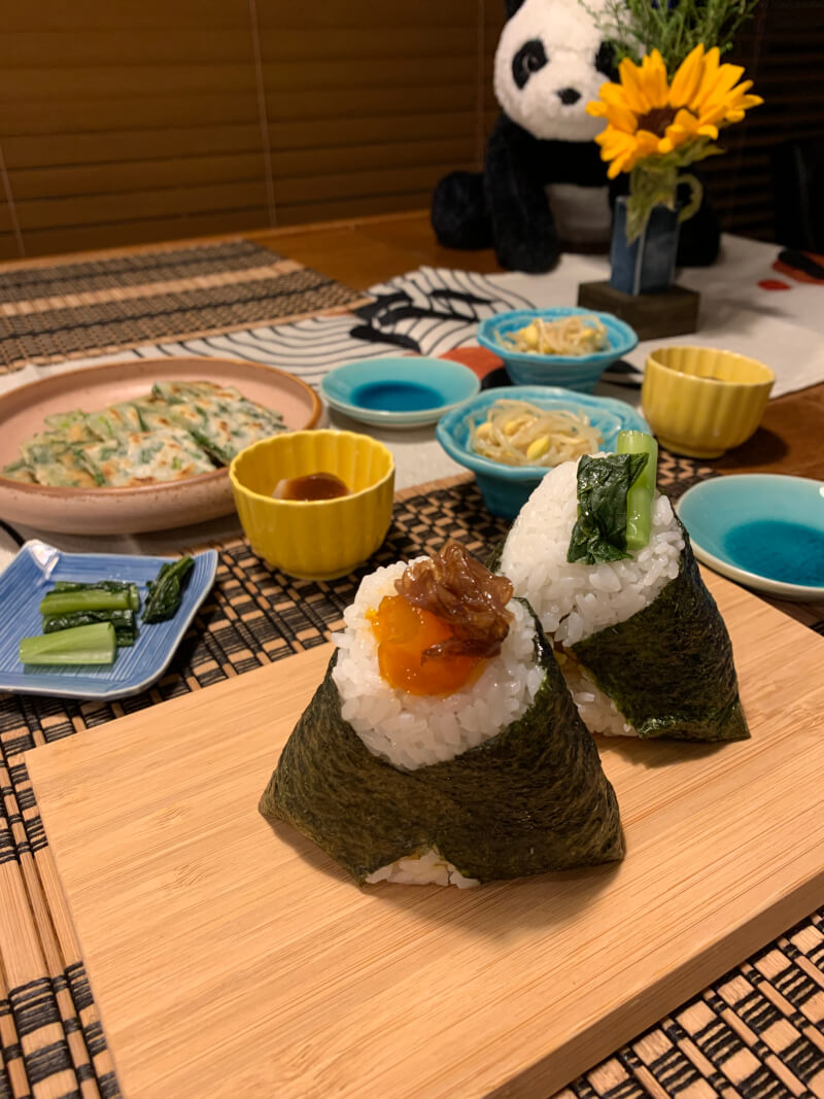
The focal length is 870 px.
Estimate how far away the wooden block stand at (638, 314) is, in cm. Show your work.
Endpoints: (577, 304), (699, 310)
Physical span ~ 9.2 cm
Span in pixels = sqrt((699 - 577)**2 + (310 - 304)**2) = 122 px
Distance from the camera = focal length * physical span / span in pixels = 870 * 9.2 / 122 = 65.6 cm
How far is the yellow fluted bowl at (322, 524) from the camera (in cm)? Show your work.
Endpoints: (233, 498), (394, 498)
Physical span ~ 7.1 cm
Span in pixels = 394 - 233 = 161 px
Distance from the camera = focal length * physical span / span in pixels = 870 * 7.1 / 161 = 38.4 cm
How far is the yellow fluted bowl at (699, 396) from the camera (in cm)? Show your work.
Endpoints: (641, 395), (771, 395)
Physical span ~ 7.1 cm
Span in pixels = 771 - 641 = 130 px
Distance from the camera = focal length * physical span / span in pixels = 870 * 7.1 / 130 = 47.5 cm
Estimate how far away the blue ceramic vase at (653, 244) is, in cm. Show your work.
Endpoints: (625, 198), (625, 294)
Physical span ~ 7.1 cm
Span in pixels = 294 - 198 = 96 px
Distance from the camera = focal length * physical span / span in pixels = 870 * 7.1 / 96 = 64.3 cm
